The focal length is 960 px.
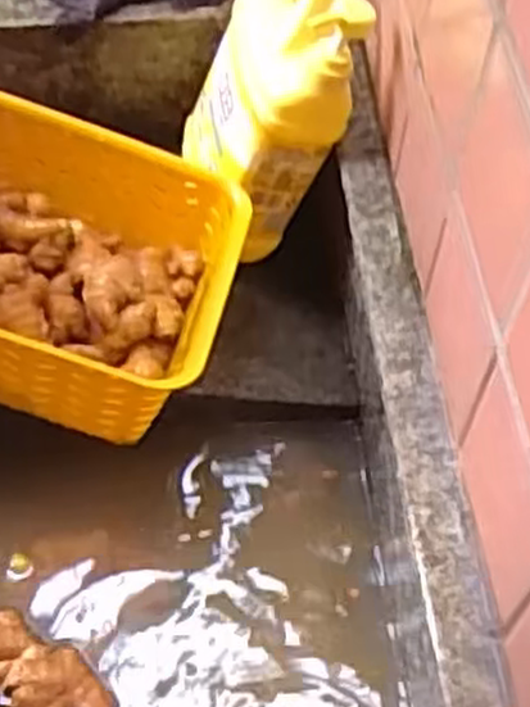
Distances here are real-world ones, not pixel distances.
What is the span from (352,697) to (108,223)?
1.268 feet

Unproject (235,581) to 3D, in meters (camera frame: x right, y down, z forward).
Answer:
(-0.021, 0.161, 0.678)

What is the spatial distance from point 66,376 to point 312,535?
0.724ft

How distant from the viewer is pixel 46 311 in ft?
2.141

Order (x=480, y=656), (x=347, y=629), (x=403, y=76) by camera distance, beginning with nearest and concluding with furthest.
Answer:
(x=480, y=656) → (x=403, y=76) → (x=347, y=629)

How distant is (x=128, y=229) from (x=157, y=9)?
18.0 cm

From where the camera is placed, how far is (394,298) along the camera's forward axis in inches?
24.07

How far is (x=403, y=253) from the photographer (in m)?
0.639

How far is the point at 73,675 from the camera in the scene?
62.7cm

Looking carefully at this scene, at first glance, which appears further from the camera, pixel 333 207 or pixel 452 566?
pixel 333 207

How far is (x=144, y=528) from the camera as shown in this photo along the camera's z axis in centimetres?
71.3

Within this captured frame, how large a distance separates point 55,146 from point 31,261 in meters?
0.090

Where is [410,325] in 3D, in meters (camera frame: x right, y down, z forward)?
(0.089, -0.017, 0.599)

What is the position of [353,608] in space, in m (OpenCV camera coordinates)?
(0.061, 0.176, 0.670)

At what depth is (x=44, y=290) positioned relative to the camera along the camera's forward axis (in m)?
0.652

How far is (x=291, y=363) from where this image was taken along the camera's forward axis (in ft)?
2.470

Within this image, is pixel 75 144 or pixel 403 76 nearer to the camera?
pixel 403 76

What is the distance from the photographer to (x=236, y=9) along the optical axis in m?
0.738

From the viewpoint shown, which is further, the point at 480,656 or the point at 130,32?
the point at 130,32

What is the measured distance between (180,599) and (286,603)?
0.075m

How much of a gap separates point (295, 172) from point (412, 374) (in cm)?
19.4

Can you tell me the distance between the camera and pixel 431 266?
594 millimetres

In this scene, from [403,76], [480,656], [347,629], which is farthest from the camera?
[347,629]
